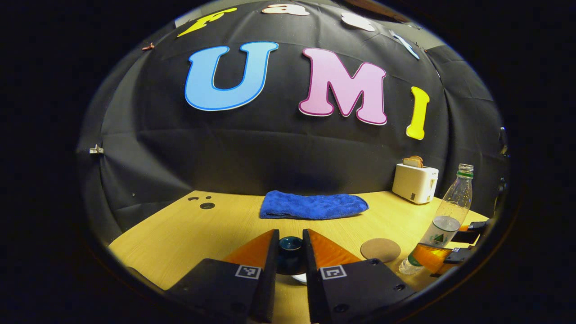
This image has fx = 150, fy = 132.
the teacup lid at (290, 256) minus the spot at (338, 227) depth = -22.5 centimeters
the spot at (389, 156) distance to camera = 49.9 centimeters
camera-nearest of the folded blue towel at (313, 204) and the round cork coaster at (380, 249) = The round cork coaster
